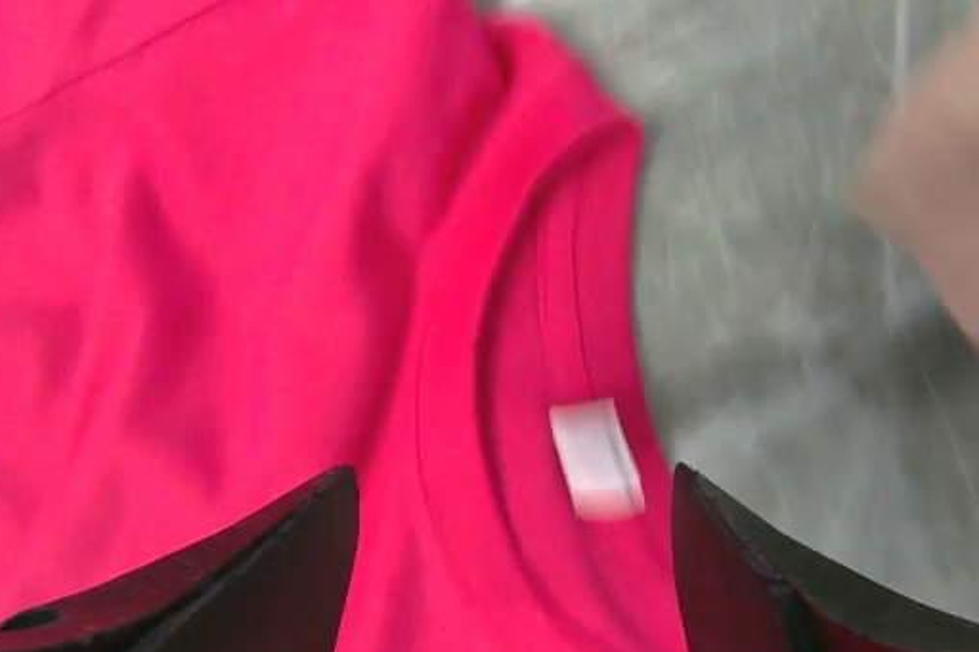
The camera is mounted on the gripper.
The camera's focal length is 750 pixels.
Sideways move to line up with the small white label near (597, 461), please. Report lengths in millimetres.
right 22
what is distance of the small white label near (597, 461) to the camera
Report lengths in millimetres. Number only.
219
